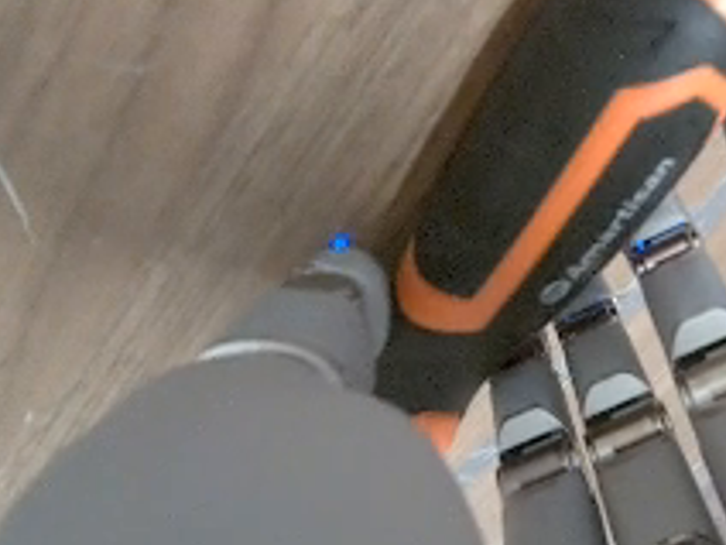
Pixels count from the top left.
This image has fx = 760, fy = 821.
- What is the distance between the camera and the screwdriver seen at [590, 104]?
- about 11.7 cm
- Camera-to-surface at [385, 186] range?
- about 15.3 cm
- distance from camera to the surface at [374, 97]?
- about 13.9 cm
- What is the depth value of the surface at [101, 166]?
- about 12.5 cm
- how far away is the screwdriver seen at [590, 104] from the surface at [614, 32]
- about 1.0 cm
